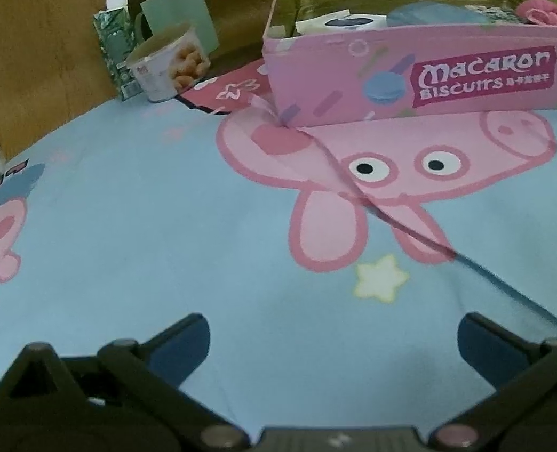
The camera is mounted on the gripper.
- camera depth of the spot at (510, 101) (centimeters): 24.0
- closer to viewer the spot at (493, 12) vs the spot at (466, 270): spot at (466, 270)
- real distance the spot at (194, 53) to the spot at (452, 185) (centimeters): 30.4
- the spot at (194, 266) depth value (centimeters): 21.4
